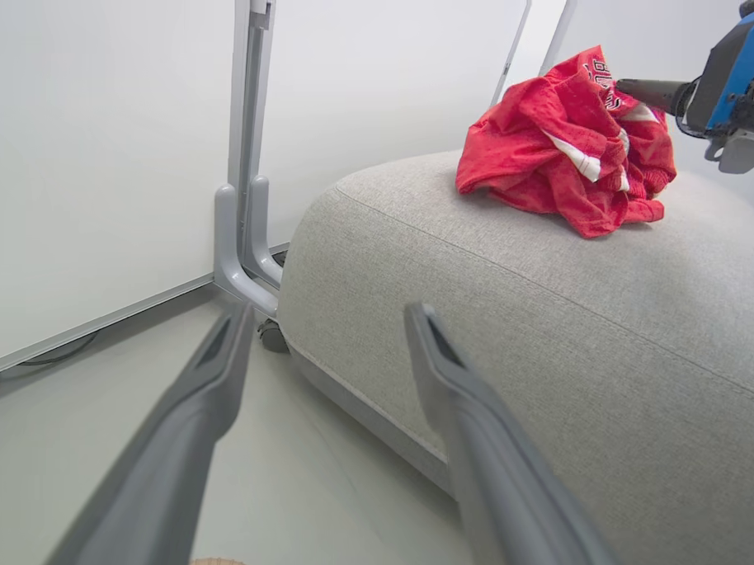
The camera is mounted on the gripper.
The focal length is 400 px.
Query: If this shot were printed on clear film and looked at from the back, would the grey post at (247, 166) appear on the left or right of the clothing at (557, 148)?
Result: right
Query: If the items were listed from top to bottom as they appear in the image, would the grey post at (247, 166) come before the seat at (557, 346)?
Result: yes
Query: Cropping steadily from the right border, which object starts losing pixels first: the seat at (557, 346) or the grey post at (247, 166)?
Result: the seat
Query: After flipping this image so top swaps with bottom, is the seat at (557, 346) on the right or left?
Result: right
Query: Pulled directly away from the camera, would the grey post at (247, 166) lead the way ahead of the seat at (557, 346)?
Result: yes
